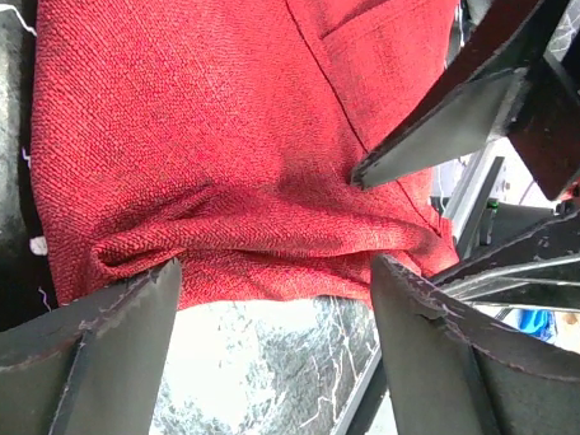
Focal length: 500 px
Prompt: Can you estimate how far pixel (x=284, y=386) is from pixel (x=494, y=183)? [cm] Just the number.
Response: 38.0

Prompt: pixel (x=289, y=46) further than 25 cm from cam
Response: no

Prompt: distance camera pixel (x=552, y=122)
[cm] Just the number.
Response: 19.8

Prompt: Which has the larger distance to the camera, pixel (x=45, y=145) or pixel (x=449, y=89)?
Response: pixel (x=449, y=89)

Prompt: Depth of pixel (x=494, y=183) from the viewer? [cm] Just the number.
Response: 51.9

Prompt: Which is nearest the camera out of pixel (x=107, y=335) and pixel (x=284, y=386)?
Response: pixel (x=107, y=335)

